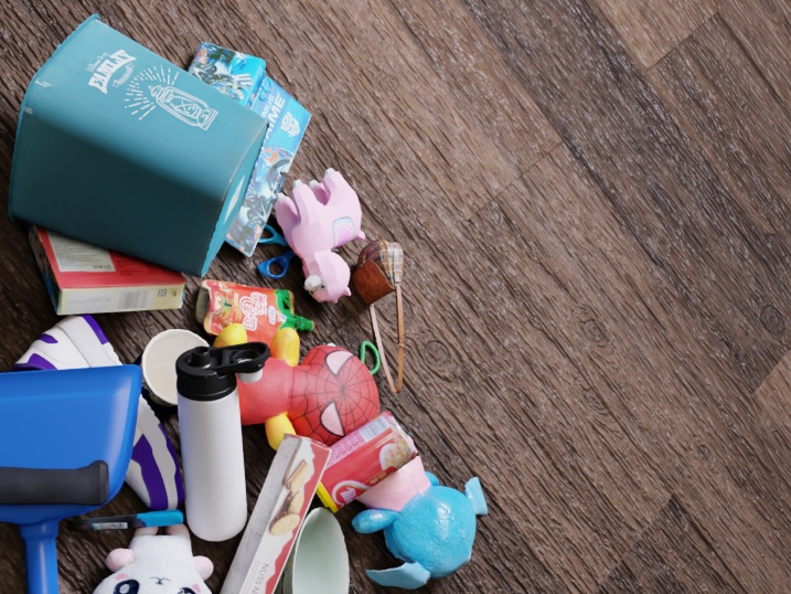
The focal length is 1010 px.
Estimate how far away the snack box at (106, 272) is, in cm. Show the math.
Opposite edges: (29, 241), (184, 292)
Real span across the line of sight ≈ 18.3 cm
Span in the image = √((184 - 29)² + (292 - 241)²) = 163 px
Depth = focal length × real span / span in the image = 1010 × 18.3 / 163 = 113.4 cm
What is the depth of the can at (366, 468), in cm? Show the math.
Opposite edges: (316, 494), (406, 432)
Real span across the line of sight ≈ 12.7 cm
Span in the image = √((406 - 316)² + (494 - 432)²) = 109 px
Depth = focal length × real span / span in the image = 1010 × 12.7 / 109 = 117.7 cm
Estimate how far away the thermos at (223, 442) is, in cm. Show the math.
Opposite edges: (224, 345), (224, 540)
Real span across the line of sight ≈ 21.0 cm
Span in the image = 540 - 345 = 195 px
Depth = focal length × real span / span in the image = 1010 × 21.0 / 195 = 108.8 cm
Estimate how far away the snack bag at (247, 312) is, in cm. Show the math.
Opposite edges: (195, 307), (313, 322)
Real span across the line of sight ≈ 14.7 cm
Span in the image = √((313 - 195)² + (322 - 307)²) = 119 px
Depth = focal length × real span / span in the image = 1010 × 14.7 / 119 = 124.8 cm
